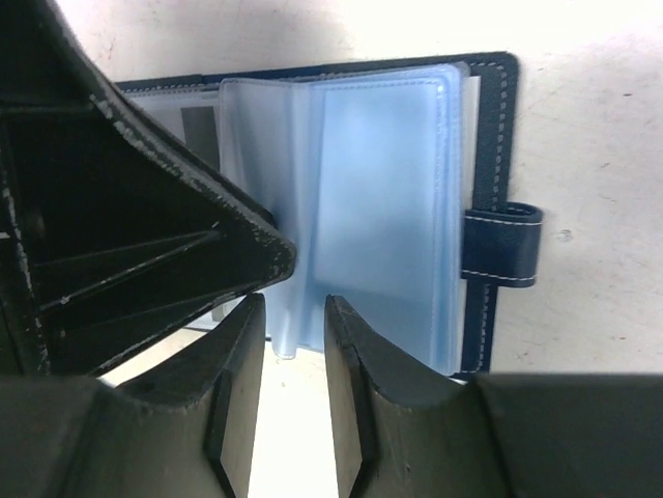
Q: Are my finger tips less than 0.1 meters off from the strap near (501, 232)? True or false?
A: true
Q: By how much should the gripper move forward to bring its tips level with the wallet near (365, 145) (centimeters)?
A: 3.4 centimeters
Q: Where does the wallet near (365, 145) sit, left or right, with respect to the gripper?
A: right
